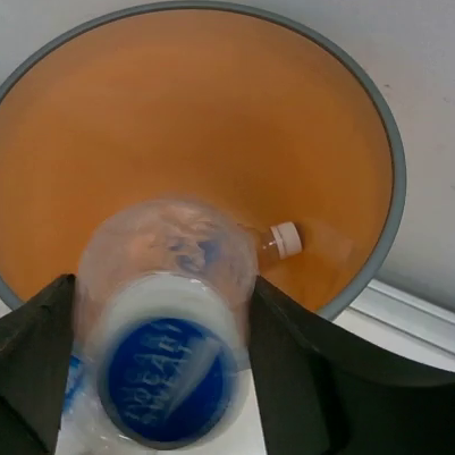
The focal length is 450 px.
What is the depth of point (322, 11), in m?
0.281
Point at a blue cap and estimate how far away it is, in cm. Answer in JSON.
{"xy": [166, 384], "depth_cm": 12.2}
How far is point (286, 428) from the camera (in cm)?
7.7
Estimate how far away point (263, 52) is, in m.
0.298
